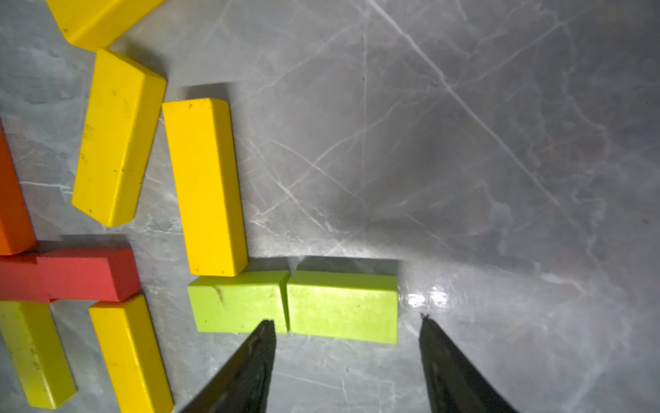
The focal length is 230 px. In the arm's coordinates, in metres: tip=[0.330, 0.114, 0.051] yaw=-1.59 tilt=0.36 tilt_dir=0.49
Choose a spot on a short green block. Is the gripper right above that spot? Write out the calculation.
Short green block: at (340, 306)
Where the gripper would land: (350, 295)
Error right in the picture ~ -0.005 m
Error up in the picture ~ -0.006 m
Picture right, in the arm's axes = (cos(yaw), sin(yaw)) = (cos(-1.59), sin(-1.59)) = (-0.019, -1.000)
Picture up, in the arm's axes = (-sin(yaw), cos(yaw)) = (1.000, -0.019)
Move = error right * picture right + error up * picture up = -0.005 * (-0.019, -1.000) + (-0.006) * (1.000, -0.019) = (-0.006, 0.005) m
New position = tip + move = (0.330, 0.114) + (-0.006, 0.005) = (0.324, 0.119) m
Distance to move = sqrt((-0.006)**2 + 0.005**2) = 0.008 m
Lined up (within 0.02 m)? 0.008 < 0.02, so yes
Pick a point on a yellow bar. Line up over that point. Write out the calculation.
Yellow bar: at (120, 320)
Where the gripper would land: (350, 295)
Error right in the picture ~ -0.152 m
Error up in the picture ~ -0.033 m
Picture right, in the arm's axes = (cos(yaw), sin(yaw)) = (cos(-1.59), sin(-1.59)) = (-0.019, -1.000)
Picture up, in the arm's axes = (-sin(yaw), cos(yaw)) = (1.000, -0.019)
Move = error right * picture right + error up * picture up = -0.152 * (-0.019, -1.000) + (-0.033) * (1.000, -0.019) = (-0.030, 0.153) m
New position = tip + move = (0.330, 0.114) + (-0.030, 0.153) = (0.300, 0.267) m
Distance to move = sqrt((-0.030)**2 + 0.153**2) = 0.156 m
Lined up before the move (within 0.02 m)? 0.156 >= 0.02, so no
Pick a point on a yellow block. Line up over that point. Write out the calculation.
Yellow block: at (198, 121)
Where the gripper would land: (350, 295)
Error right in the picture ~ -0.080 m
Error up in the picture ~ 0.084 m
Picture right, in the arm's axes = (cos(yaw), sin(yaw)) = (cos(-1.59), sin(-1.59)) = (-0.019, -1.000)
Picture up, in the arm's axes = (-sin(yaw), cos(yaw)) = (1.000, -0.019)
Move = error right * picture right + error up * picture up = -0.080 * (-0.019, -1.000) + 0.084 * (1.000, -0.019) = (0.086, 0.078) m
New position = tip + move = (0.330, 0.114) + (0.086, 0.078) = (0.416, 0.192) m
Distance to move = sqrt(0.086**2 + 0.078**2) = 0.116 m
Lined up before the move (within 0.02 m)? 0.116 >= 0.02, so no
